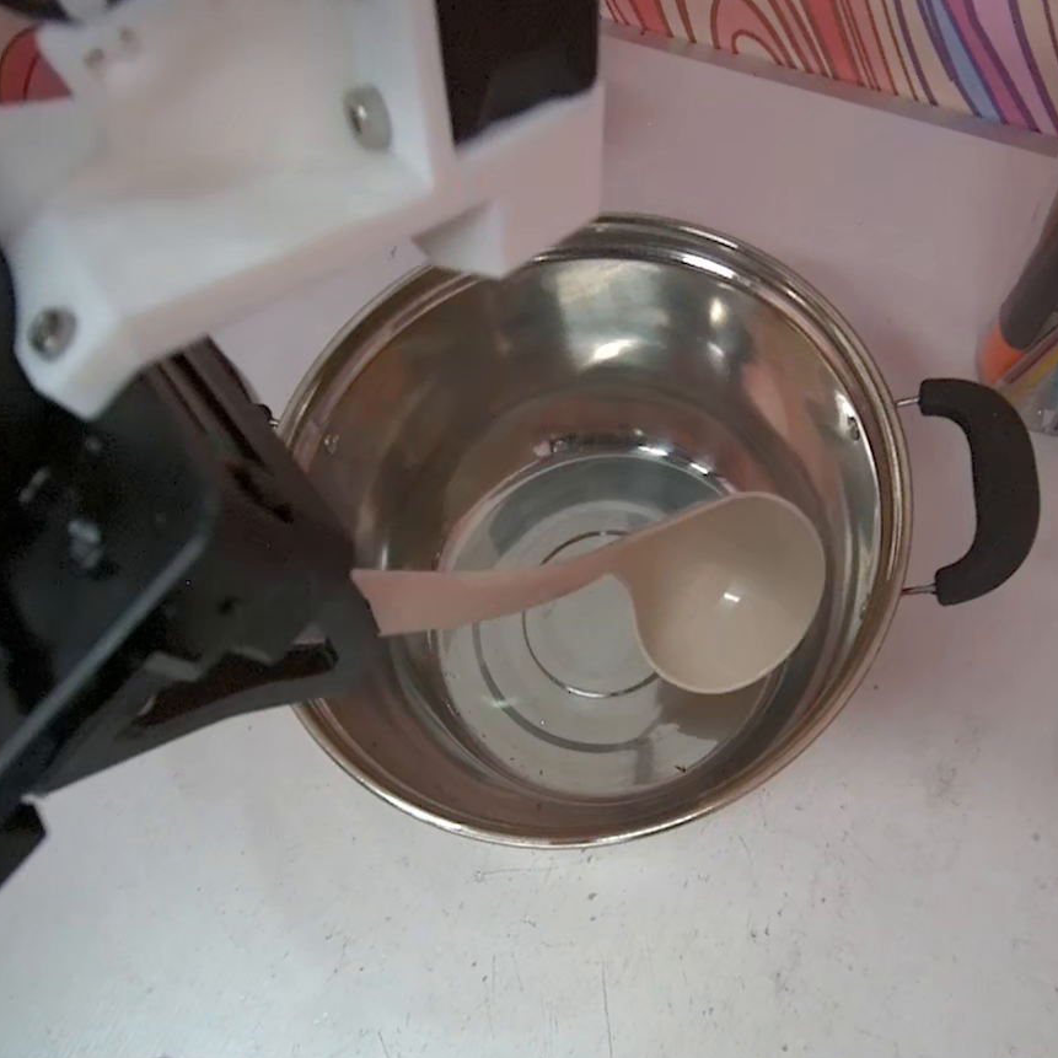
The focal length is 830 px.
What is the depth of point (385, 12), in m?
0.104
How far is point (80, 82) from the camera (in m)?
0.099
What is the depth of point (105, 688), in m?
0.098
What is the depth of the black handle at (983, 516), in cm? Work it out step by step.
Real size ≈ 7.7 cm
Opposite edges: (972, 381), (990, 592)
Apparent size = √((990 - 972)² + (592 - 381)²) = 212 px
Distance = focal length × real size / apparent size = 830 × 7.7 / 212 = 30.1 cm
